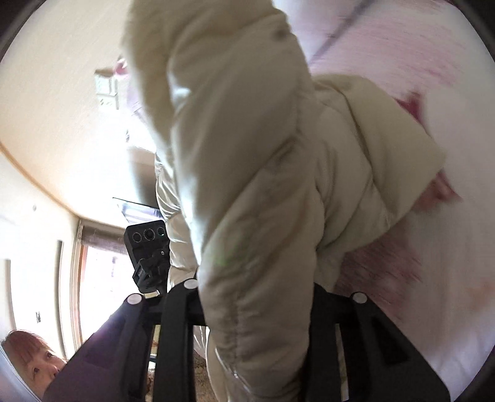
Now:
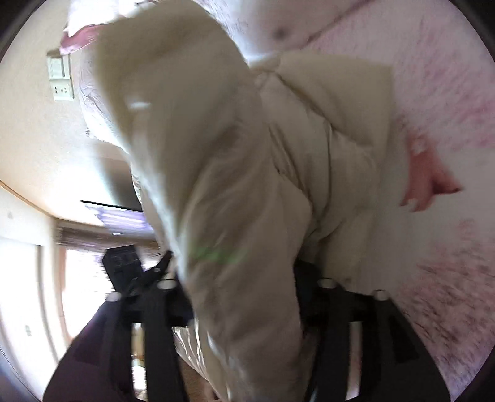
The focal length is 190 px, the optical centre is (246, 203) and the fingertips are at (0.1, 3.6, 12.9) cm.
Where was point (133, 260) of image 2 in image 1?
[158, 235]
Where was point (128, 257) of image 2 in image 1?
[152, 233]
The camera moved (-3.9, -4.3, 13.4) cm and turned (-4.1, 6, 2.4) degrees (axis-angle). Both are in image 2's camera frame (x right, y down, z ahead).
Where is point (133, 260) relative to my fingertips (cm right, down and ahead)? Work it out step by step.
In image 1: (158, 235)
Lens distortion: too large to triangulate
Depth ≈ 27.1 cm
Right of the camera ≈ -19.1 cm
Down from the camera ≈ 9.7 cm
Offset = (right, down, depth) - fingertips = (-19.1, 9.7, 27.1) - (0.1, 3.6, 12.9) = (-19.2, 6.1, 14.2) cm
Between the fingers? no
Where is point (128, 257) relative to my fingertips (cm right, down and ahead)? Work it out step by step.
In image 1: (152, 233)
Lens distortion: too large to triangulate
Depth ≈ 26.5 cm
Right of the camera ≈ -19.7 cm
Down from the camera ≈ 9.1 cm
Offset = (right, down, depth) - fingertips = (-19.7, 9.1, 26.5) - (0.1, 3.6, 12.9) = (-19.8, 5.5, 13.6) cm
Between the fingers? no
